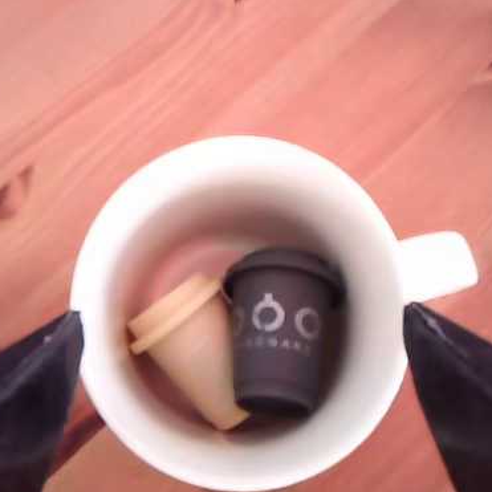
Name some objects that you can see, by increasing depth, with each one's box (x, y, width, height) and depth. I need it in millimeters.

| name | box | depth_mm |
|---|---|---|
| black miniature coffee cup | [224, 248, 121, 168] | 164 |
| beige miniature cone | [129, 273, 119, 158] | 174 |

